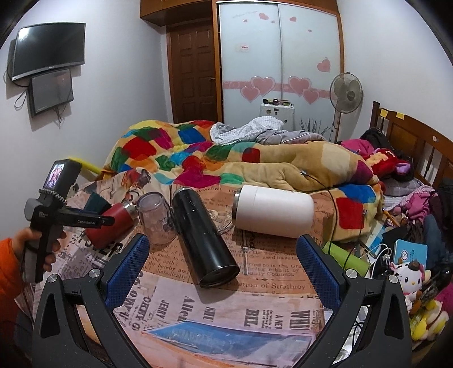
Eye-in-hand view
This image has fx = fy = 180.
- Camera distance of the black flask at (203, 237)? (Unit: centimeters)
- 25.1 cm
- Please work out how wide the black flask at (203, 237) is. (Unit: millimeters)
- 57 mm
